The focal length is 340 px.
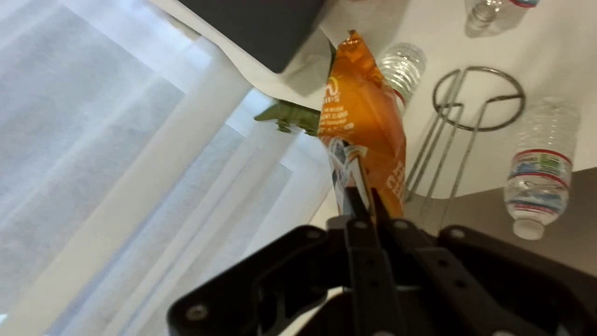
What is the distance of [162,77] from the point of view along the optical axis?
0.625 metres

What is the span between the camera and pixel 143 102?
1.985 ft

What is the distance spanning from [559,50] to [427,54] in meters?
0.154

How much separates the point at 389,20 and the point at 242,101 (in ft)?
1.053

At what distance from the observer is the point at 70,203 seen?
1.787 ft

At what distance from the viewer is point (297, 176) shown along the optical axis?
30.72 inches

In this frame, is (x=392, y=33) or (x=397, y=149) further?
(x=392, y=33)

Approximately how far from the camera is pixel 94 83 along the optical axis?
1.884 ft

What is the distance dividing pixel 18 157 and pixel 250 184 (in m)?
0.372

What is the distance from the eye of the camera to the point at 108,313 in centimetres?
55.8

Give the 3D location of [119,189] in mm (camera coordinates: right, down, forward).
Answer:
(-297, 31, 560)

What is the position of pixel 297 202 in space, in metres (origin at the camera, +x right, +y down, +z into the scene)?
(-0.006, 0.070, 0.740)

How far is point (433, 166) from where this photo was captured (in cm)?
69.3

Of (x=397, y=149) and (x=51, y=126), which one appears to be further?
(x=51, y=126)

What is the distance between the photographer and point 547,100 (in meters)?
0.457

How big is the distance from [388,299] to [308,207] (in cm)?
64.9

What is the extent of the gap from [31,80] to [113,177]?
19.0 centimetres

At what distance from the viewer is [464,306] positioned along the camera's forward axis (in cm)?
7.8

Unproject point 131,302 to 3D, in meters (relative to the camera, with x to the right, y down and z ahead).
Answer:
(-0.282, 0.221, 0.572)

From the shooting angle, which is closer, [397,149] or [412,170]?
[397,149]

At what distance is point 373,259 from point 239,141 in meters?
0.595

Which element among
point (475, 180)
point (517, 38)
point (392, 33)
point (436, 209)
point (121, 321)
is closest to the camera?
point (517, 38)

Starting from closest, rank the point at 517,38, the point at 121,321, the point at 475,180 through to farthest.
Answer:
the point at 517,38 < the point at 121,321 < the point at 475,180
